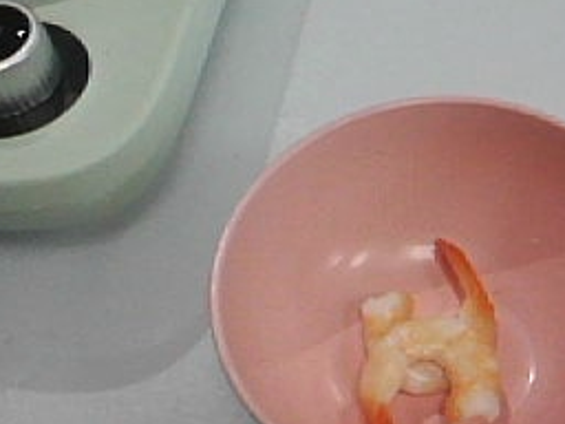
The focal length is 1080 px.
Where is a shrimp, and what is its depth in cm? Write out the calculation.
Pixel: (444, 352)
Edge pixels: (364, 363), (494, 352)
Size in the image = √((494 - 364)² + (363 - 352)²) = 130 px
Real size ≈ 4.1 cm
Distance = focal length × real size / size in the image = 1080 × 4.1 / 130 = 34.1 cm
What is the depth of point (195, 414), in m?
0.36
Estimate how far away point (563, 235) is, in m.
0.36
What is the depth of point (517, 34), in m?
0.45
